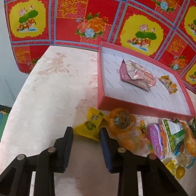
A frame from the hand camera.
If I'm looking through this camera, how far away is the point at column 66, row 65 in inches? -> About 7.6 in
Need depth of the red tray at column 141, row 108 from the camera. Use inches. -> About 6.0 in
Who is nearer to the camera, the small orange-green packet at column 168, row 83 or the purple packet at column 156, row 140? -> The purple packet
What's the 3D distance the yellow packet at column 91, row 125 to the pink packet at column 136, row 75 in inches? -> About 4.8 in
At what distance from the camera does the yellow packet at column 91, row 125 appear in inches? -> About 4.8 in
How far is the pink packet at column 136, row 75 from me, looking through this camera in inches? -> About 7.0 in
